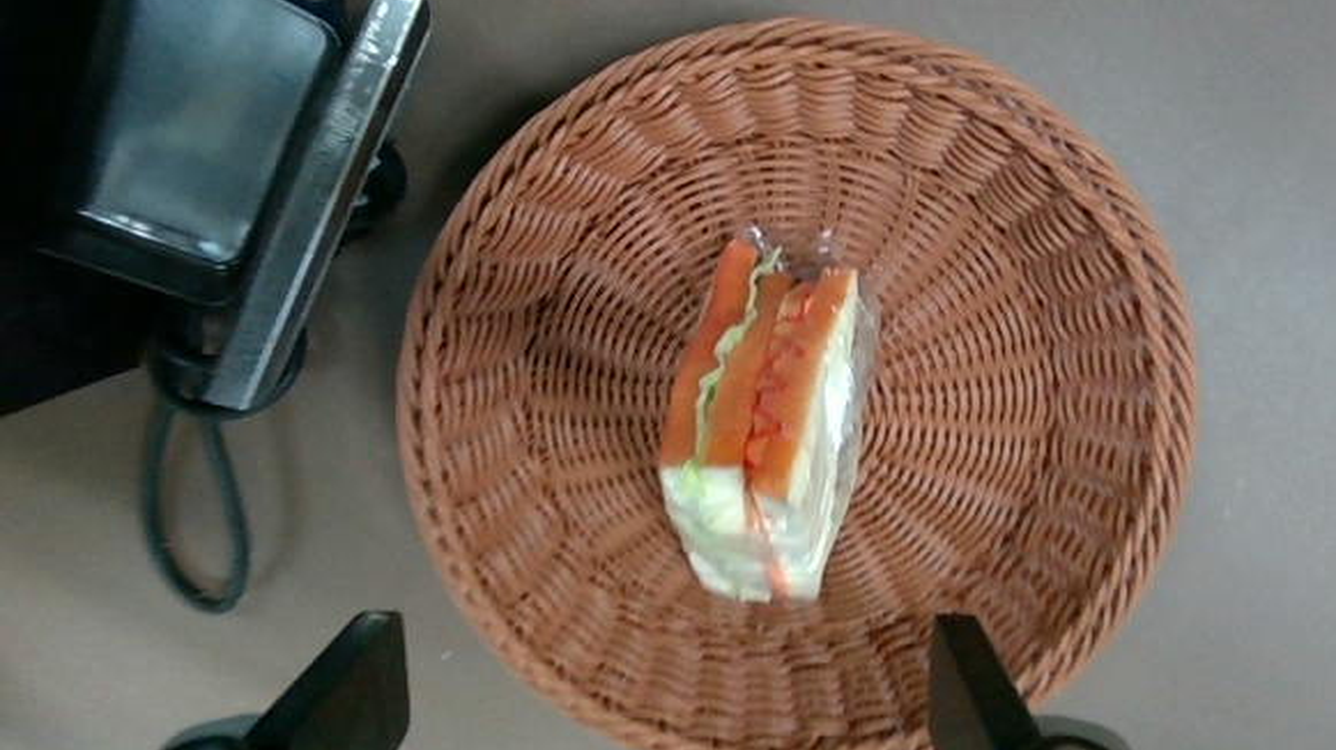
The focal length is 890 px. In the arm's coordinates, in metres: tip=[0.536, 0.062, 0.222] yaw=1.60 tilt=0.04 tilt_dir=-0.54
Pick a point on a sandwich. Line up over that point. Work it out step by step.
Sandwich: at (759, 452)
Going straight down, the gripper lands at: (704, 465)
Offset right in the image ≈ 0.016 m
Offset up in the image ≈ 0.004 m
Image right, in the arm's axes = (cos(yaw), sin(yaw)) = (cos(1.60), sin(1.60)) = (-0.029, 1.000)
Image up, in the arm's axes = (-sin(yaw), cos(yaw)) = (-1.000, -0.029)
Move = offset right · image right + offset up · image up = 0.016 · (-0.029, 1.000) + 0.004 · (-1.000, -0.029) = (-0.004, 0.016) m
Target = tip + move = (0.536, 0.062) + (-0.004, 0.016) = (0.532, 0.078) m
Length of the move = √((-0.004)² + 0.016²) = 0.016 m
Already lined up (within 0.02 m)? 0.016 < 0.02, so yes
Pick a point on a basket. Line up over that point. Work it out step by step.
Basket: at (1029, 412)
Going straight down, the gripper lands at: (704, 465)
Offset right in the image ≈ 0.127 m
Offset up in the image ≈ -0.018 m (measured in the arm's xy plane; from this camera angle, the point appears above the landing spot)
Image right, in the arm's axes = (cos(yaw), sin(yaw)) = (cos(1.60), sin(1.60)) = (-0.029, 1.000)
Image up, in the arm's axes = (-sin(yaw), cos(yaw)) = (-1.000, -0.029)
Move = offset right · image right + offset up · image up = 0.127 · (-0.029, 1.000) + (-0.018) · (-1.000, -0.029) = (0.014, 0.128) m
Target = tip + move = (0.536, 0.062) + (0.014, 0.128) = (0.550, 0.190) m
Length of the move = √(0.014² + 0.128²) = 0.129 m
Already lined up (within 0.02 m)? 0.129 ≥ 0.02, so no
